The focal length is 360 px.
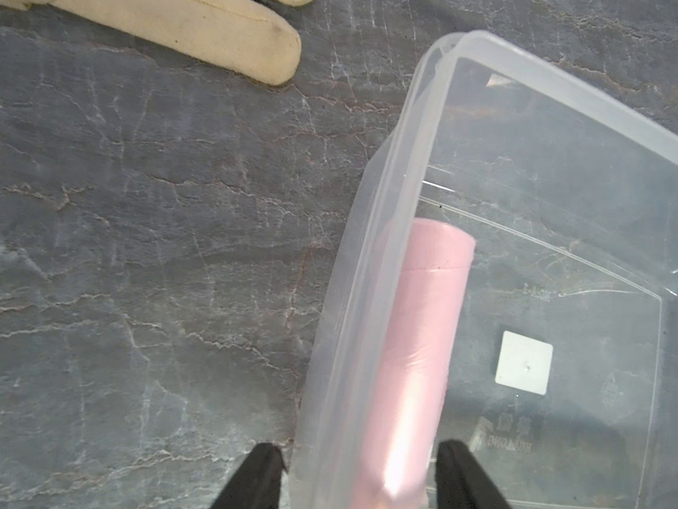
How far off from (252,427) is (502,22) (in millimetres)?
276

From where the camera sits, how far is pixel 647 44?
277 millimetres

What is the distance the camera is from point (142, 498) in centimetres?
16.1

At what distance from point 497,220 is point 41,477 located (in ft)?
0.849

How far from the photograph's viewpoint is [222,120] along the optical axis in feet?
0.593

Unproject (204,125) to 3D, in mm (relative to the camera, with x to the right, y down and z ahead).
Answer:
(-65, -59, 178)

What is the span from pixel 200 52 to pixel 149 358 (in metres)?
0.135

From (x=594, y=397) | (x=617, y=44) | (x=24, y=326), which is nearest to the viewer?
(x=24, y=326)

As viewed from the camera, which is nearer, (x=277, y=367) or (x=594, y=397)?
(x=277, y=367)

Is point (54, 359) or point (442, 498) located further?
point (54, 359)

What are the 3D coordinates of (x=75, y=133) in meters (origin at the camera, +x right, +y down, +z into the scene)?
(-0.116, -0.050, 0.163)

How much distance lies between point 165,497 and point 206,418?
0.116ft

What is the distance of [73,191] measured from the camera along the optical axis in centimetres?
16.1

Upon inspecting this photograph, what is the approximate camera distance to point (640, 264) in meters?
0.258

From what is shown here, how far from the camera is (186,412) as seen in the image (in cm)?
16.8

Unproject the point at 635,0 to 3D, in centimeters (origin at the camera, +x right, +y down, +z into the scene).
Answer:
(23.5, -18.8, 27.6)

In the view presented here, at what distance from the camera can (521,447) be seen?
219mm

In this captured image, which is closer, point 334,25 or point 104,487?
point 104,487

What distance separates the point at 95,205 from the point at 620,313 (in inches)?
12.93

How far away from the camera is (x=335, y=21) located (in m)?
0.201

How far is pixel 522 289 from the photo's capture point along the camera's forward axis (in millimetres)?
226

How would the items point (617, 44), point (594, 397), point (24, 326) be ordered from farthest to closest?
point (617, 44) > point (594, 397) > point (24, 326)

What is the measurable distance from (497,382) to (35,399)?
23.4 centimetres
